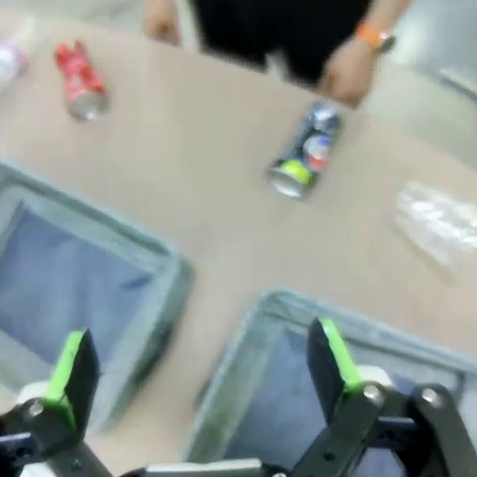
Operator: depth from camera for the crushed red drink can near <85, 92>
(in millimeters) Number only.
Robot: 480
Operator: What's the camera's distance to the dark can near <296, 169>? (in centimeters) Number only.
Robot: 41.0
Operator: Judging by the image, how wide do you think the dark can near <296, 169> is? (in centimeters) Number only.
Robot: 4.7
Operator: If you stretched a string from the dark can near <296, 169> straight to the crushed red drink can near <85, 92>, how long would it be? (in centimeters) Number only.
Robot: 29.0
